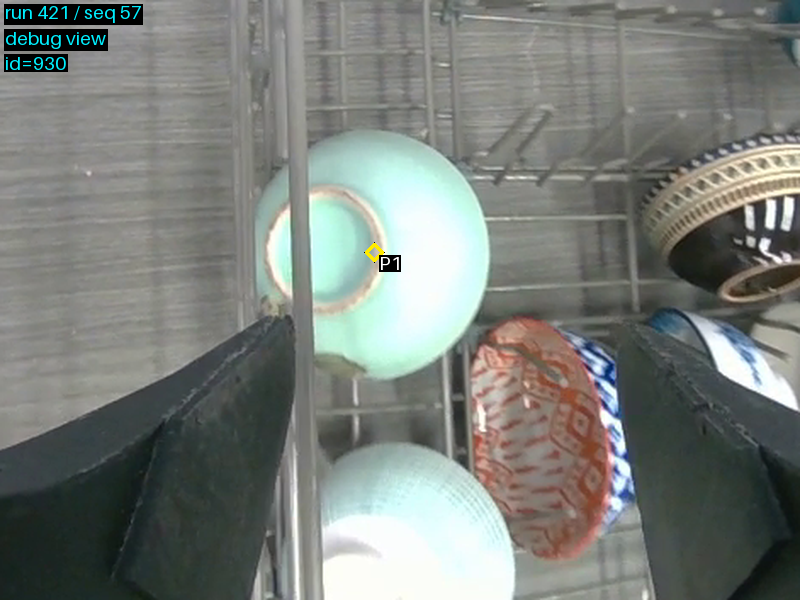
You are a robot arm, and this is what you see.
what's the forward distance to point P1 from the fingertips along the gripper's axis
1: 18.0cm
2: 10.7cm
2: 10.7cm
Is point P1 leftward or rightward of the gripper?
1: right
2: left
2: left
